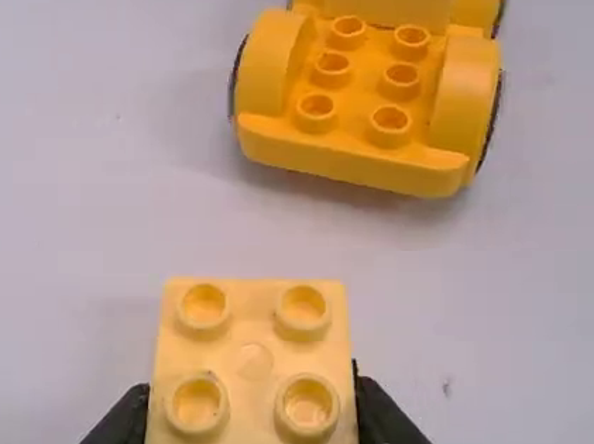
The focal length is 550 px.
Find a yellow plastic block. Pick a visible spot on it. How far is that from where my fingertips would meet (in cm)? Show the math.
Where the fingertips would meet: at (253, 411), depth ~ 9.5 cm
Yellow plastic block: at (343, 99), depth ~ 12.7 cm
Forward = object depth - fingertip depth = 12.7 - 9.5 = 3.2 cm
Right of the fingertips ~ 2.1 cm
Down from the fingertips ~ -6.0 cm
Total distance = sqrt(forward**2 + right**2 + down**2) = sqrt(3.2**2 + 2.1**2 + (-6.0)**2) = 7.1 cm
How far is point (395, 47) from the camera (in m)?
0.136
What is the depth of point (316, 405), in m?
0.085
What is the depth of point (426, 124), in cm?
12.0
